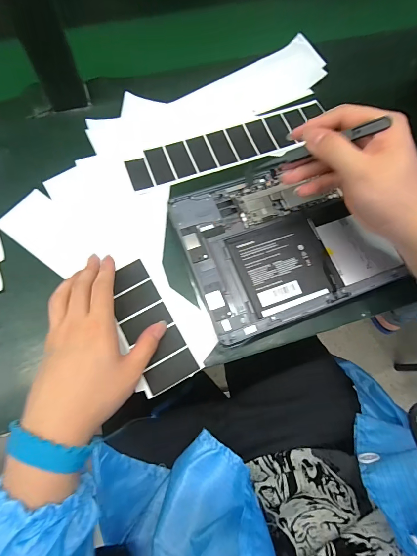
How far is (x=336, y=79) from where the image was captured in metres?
0.56

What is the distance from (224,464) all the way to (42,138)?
44.5 centimetres

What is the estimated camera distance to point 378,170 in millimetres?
237

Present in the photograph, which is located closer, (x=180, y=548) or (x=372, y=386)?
(x=180, y=548)

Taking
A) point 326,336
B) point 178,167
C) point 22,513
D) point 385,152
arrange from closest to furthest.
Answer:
point 22,513
point 385,152
point 178,167
point 326,336

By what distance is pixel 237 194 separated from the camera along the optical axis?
1.141 feet

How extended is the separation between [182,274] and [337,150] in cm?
18.3

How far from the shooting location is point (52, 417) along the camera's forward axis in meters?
0.23

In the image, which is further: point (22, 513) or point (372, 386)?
point (372, 386)

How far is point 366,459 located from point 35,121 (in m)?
0.53

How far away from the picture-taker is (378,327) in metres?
1.02

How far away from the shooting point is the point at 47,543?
20.7cm

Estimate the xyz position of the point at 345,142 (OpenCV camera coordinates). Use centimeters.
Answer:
(10.7, -10.6, 24.3)

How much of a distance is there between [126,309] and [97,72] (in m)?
1.46

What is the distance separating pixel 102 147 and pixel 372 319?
3.235 ft

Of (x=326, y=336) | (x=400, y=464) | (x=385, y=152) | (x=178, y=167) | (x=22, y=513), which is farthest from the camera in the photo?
(x=326, y=336)

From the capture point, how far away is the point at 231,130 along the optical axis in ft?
1.30

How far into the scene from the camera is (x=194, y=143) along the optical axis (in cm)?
38.6

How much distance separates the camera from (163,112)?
0.39 meters

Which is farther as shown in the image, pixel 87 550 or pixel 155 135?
pixel 155 135

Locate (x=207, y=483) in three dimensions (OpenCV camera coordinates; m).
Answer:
(-0.001, 0.220, 0.333)

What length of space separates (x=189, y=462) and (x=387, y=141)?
366mm

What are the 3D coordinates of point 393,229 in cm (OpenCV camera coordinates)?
(15.5, -4.1, 26.2)
